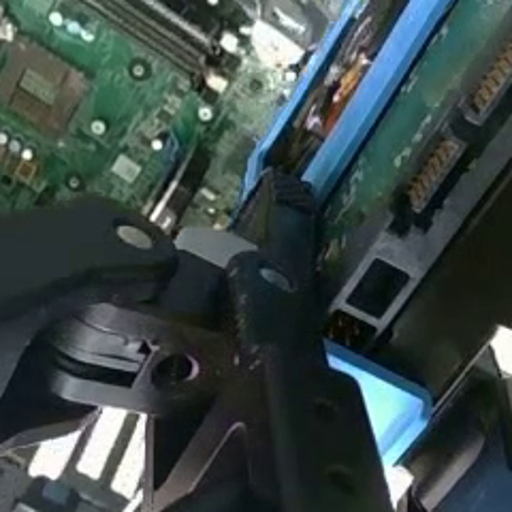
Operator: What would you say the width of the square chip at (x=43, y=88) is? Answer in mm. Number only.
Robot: 40
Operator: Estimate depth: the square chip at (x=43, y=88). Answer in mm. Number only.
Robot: 427
